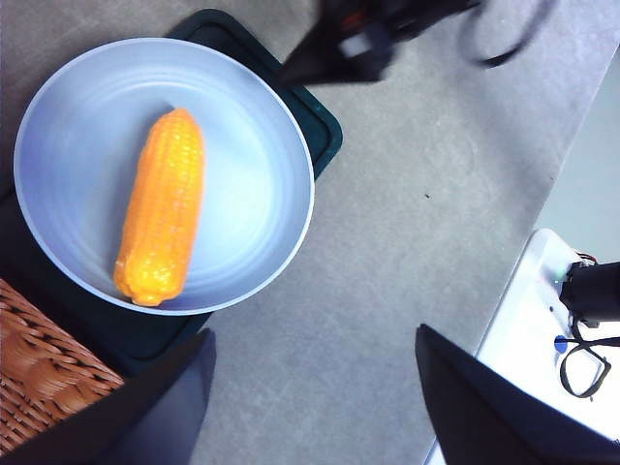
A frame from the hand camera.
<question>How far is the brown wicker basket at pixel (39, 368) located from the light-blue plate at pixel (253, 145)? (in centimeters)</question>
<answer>About 21.8 centimeters, straight-line.</answer>
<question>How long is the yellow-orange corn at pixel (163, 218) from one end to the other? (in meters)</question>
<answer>It's 0.139 meters long.</answer>
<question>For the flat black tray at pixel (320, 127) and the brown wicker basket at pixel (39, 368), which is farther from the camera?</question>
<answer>My answer is the flat black tray.</answer>
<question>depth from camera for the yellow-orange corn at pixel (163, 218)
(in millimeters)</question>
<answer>Looks like 283 millimeters.</answer>
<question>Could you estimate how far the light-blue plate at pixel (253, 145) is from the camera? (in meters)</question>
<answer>0.369 meters or so.</answer>
